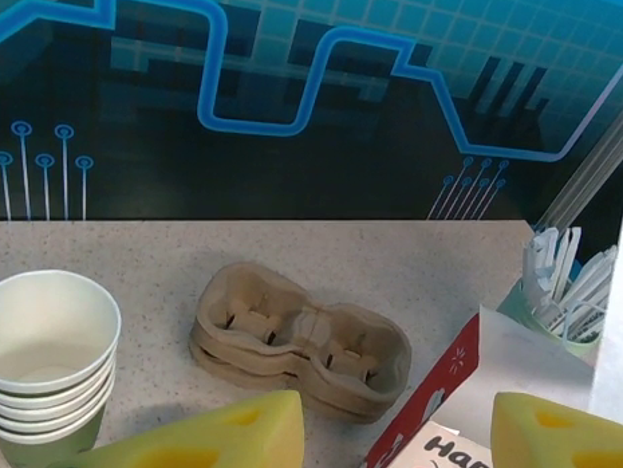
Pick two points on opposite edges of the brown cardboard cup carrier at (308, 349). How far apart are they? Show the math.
True size ~ 20.8 cm
Endpoints: (199, 304), (402, 388)
Apparent size = sqrt((402 - 199)**2 + (388 - 304)**2) = 220 px
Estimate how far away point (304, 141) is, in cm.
66.7
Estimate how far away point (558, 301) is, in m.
0.608
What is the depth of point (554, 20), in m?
0.677
